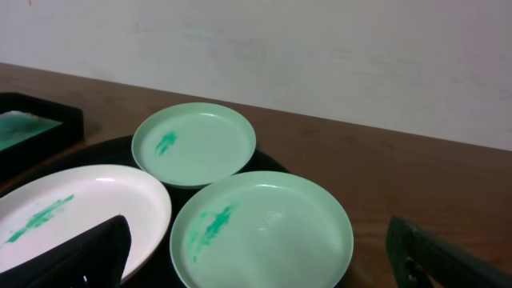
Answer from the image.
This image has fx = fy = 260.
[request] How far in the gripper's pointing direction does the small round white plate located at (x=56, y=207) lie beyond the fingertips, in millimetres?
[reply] 163 millimetres
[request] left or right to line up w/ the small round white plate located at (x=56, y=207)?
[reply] Left
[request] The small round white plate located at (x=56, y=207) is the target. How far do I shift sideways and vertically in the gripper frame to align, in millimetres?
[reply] 226 millimetres left, 118 millimetres down
